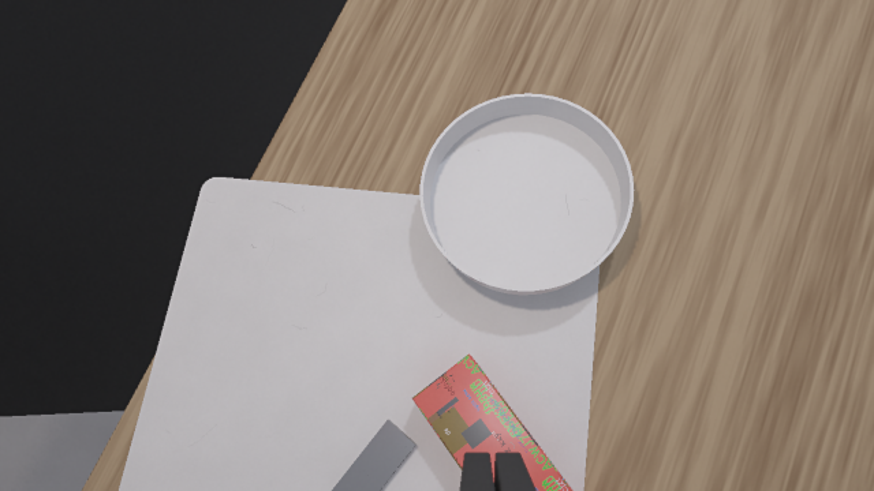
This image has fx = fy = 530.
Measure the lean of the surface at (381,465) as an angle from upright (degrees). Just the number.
90
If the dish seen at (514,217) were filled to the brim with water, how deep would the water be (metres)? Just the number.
0.018
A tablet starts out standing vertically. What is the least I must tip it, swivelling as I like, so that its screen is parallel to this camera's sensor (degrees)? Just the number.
73
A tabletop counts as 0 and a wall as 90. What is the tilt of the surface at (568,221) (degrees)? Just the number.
0
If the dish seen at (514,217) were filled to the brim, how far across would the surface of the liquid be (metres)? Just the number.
0.113
